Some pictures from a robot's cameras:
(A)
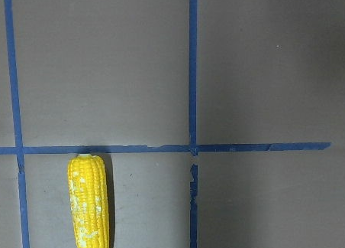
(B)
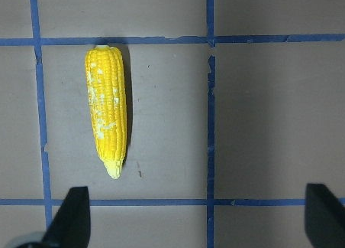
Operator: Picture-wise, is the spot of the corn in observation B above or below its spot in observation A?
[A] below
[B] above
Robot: B
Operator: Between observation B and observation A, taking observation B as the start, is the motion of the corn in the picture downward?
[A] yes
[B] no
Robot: A
